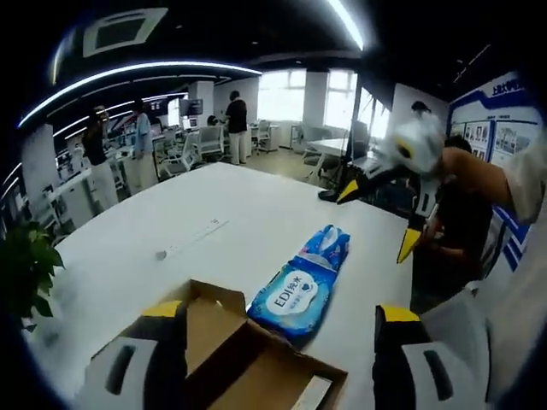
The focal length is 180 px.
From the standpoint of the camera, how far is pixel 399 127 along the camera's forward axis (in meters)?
0.178

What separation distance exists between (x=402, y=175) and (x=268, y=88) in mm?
5346

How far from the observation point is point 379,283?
37.6cm

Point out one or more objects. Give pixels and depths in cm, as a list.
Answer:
- patterned pack (325, 249): 39.1 cm
- box (248, 363): 22.3 cm
- wipes pack (291, 295): 30.5 cm

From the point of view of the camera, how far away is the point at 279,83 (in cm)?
384.6

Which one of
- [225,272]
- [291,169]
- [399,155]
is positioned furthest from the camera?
[291,169]

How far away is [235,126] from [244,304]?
340.0 cm

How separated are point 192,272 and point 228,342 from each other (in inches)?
9.28

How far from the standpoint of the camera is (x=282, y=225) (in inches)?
21.91

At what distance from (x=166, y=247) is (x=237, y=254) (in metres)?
0.216

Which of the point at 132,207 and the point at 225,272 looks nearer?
the point at 225,272

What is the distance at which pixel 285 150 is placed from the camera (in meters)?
4.626

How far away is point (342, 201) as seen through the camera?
29.4cm

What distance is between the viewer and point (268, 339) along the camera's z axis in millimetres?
205

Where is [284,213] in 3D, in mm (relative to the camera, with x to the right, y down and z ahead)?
(7, -32, 618)

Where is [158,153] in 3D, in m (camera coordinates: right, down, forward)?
(-3.059, -1.712, 3.444)

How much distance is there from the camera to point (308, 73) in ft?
11.097

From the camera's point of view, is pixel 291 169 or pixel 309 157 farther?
pixel 291 169
